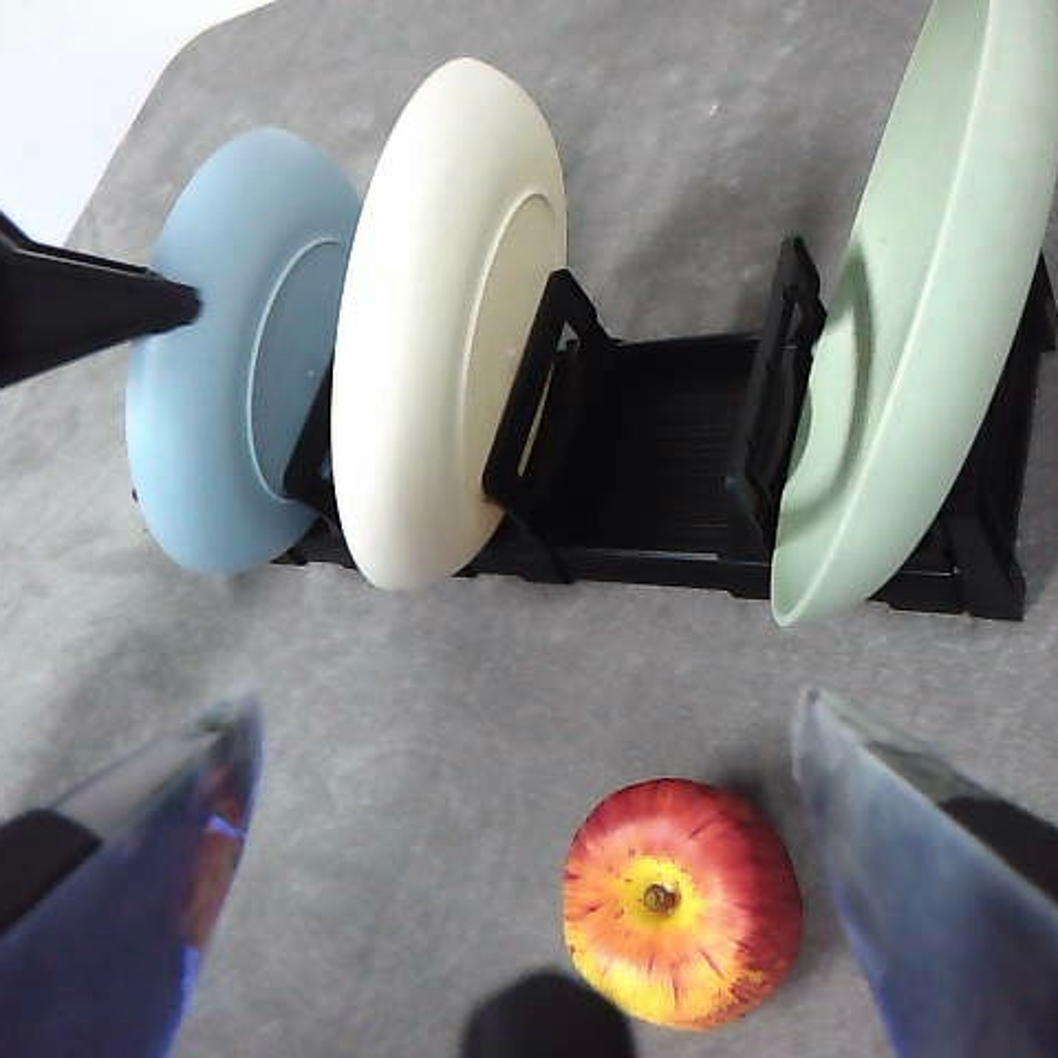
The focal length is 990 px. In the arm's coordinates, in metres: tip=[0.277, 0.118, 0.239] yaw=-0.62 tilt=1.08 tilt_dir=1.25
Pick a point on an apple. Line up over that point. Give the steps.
Apple: at (684, 915)
Spot straight below the gripper: (897, 1015)
Error right in the image ≈ -0.043 m
Error up in the image ≈ 0.020 m
Image right, in the arm's axes = (cos(yaw), sin(yaw)) = (cos(-0.62), sin(-0.62)) = (0.814, -0.581)
Image up, in the arm's axes = (-sin(yaw), cos(yaw)) = (0.581, 0.814)
Move = error right · image right + error up · image up = -0.043 · (0.814, -0.581) + 0.020 · (0.581, 0.814) = (-0.023, 0.041) m
Target = tip + move = (0.277, 0.118) + (-0.023, 0.041) = (0.254, 0.159) m
Distance to move = √((-0.023)² + 0.041²) = 0.047 m
Lined up before moving (within 0.02 m)? 0.047 ≥ 0.02, so no
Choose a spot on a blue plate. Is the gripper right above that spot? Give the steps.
Blue plate: at (258, 230)
Spot straight below the gripper: (897, 1015)
Error right in the image ≈ -0.164 m
Error up in the image ≈ 0.278 m
Image right, in the arm's axes = (cos(yaw), sin(yaw)) = (cos(-0.62), sin(-0.62)) = (0.814, -0.581)
Image up, in the arm's axes = (-sin(yaw), cos(yaw)) = (0.581, 0.814)
Move = error right · image right + error up · image up = -0.164 · (0.814, -0.581) + 0.278 · (0.581, 0.814) = (0.028, 0.322) m
Target = tip + move = (0.277, 0.118) + (0.028, 0.322) = (0.305, 0.440) m
Distance to move = √(0.028² + 0.322²) = 0.323 m
Lined up (within 0.02 m)? 0.323 ≥ 0.02, so no
